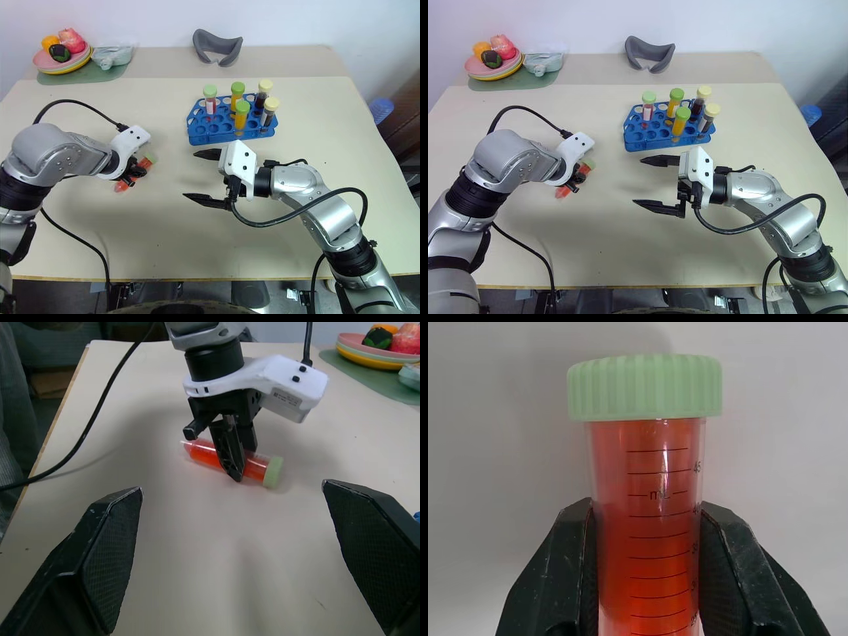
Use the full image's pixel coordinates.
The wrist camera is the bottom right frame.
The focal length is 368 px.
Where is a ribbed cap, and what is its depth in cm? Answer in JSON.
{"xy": [646, 387], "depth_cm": 7.1}
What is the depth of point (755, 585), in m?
0.063
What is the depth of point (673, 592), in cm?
8.3
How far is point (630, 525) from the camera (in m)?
0.080
